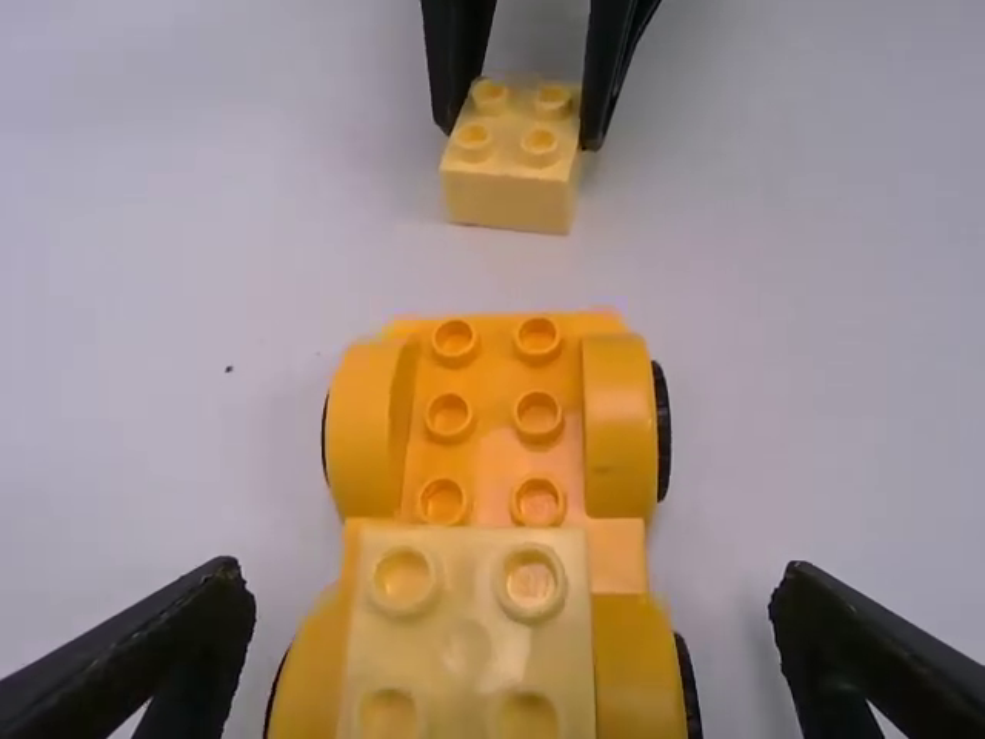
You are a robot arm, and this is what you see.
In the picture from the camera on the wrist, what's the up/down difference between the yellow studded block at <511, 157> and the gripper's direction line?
5.6 cm up.
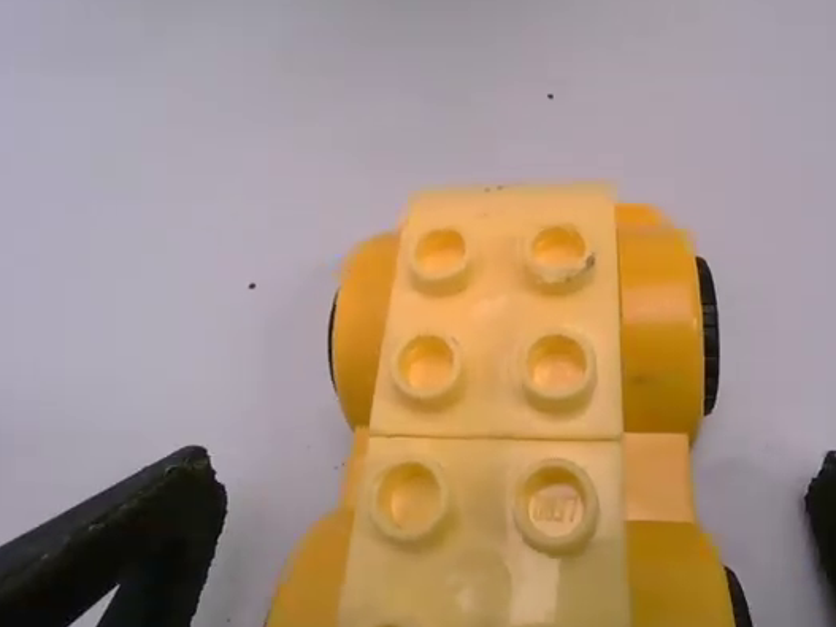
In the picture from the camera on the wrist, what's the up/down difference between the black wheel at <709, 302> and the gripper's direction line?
2.4 cm up.
